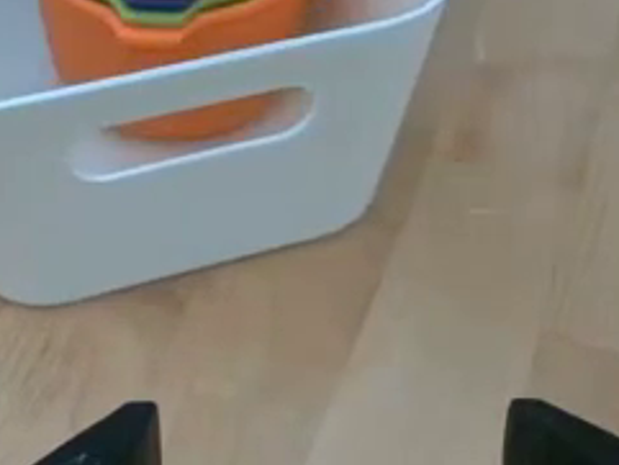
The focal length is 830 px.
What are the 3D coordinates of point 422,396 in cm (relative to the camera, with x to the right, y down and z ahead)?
(2.9, 4.3, 21.7)

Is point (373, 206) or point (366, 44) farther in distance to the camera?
point (373, 206)

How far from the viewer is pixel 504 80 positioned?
0.970 ft

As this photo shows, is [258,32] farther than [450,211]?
No

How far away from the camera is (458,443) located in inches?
8.23

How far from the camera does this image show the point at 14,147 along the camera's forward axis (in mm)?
175

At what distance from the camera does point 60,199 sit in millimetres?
192

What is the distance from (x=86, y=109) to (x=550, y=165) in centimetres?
15.7

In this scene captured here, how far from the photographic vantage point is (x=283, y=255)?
9.58 inches

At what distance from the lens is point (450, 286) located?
24.0 cm

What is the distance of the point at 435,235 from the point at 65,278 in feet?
0.35

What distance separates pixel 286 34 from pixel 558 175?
0.329 feet

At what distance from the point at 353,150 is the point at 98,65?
74mm

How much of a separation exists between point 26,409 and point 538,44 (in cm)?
21.5

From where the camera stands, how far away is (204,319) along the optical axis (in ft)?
0.75

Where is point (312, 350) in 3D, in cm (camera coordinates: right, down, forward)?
(0.0, 3.2, 22.3)

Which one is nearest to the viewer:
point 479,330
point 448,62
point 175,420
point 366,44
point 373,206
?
point 366,44

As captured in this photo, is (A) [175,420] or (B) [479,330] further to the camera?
(B) [479,330]

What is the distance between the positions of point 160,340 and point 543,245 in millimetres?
115

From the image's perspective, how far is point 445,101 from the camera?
288 mm

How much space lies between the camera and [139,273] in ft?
0.75

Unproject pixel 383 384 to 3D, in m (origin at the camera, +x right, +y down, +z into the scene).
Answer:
(0.019, 0.040, 0.218)

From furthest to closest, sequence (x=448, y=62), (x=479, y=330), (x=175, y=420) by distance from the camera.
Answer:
(x=448, y=62)
(x=479, y=330)
(x=175, y=420)
